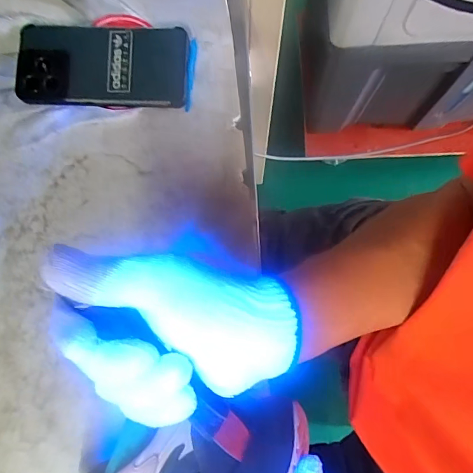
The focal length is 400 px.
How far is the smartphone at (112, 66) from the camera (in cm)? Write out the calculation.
Opposite edges: (17, 65), (187, 67)
Actual size across the view ≈ 16.6 cm
Size in the image = √((187 − 17)² + (67 − 65)²) = 170 px
Depth = focal length × actual size ÷ size in the image = 400 × 16.6 ÷ 170 = 39.1 cm
